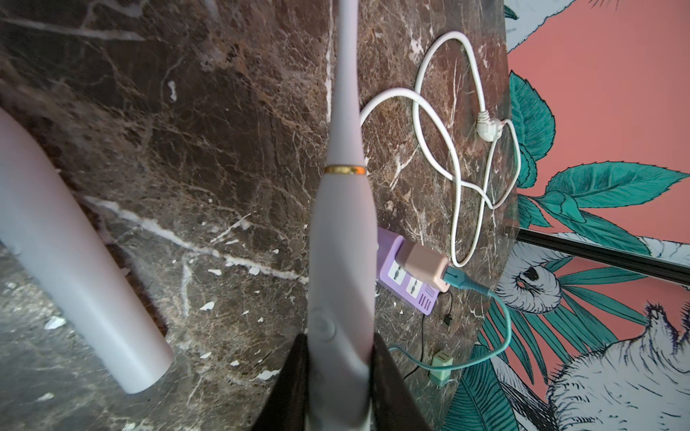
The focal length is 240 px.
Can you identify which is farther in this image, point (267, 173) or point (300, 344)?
point (267, 173)

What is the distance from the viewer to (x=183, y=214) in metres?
0.144

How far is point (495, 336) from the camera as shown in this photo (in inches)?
28.33

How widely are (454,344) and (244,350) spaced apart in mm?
526

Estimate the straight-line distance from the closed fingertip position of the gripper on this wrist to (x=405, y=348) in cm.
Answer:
34.2

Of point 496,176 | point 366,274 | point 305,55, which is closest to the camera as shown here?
point 366,274

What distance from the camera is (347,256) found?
0.241 feet

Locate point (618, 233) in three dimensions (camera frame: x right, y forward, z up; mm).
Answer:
(733, 633, -61)

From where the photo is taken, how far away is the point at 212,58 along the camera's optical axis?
13.9 cm

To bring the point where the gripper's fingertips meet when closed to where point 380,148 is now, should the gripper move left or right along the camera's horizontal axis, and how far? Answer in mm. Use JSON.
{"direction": "right", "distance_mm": 42}

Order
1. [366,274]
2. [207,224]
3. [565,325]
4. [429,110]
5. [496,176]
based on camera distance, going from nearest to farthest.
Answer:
[366,274] → [207,224] → [429,110] → [496,176] → [565,325]

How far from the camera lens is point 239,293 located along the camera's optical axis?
177 millimetres

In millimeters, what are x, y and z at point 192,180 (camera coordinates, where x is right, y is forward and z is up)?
(-87, 144, 16)

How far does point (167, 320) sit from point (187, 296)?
1.6 cm

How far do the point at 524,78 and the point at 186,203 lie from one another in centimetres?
62.0

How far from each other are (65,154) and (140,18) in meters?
0.070

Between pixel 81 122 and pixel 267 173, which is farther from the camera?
pixel 267 173

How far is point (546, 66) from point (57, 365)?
0.696 metres

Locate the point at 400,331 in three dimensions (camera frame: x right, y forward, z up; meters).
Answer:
(0.093, 0.361, -0.171)

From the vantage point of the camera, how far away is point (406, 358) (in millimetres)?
393

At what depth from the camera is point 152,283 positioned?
140 millimetres

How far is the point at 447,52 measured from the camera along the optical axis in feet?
0.986

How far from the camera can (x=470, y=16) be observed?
322 mm

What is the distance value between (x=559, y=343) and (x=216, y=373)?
852 millimetres

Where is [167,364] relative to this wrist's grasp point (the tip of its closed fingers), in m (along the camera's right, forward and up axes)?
(-0.096, 0.040, -0.031)

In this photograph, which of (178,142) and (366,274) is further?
(178,142)

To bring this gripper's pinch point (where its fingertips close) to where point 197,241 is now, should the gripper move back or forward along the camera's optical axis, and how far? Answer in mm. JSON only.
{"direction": "forward", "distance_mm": 57}
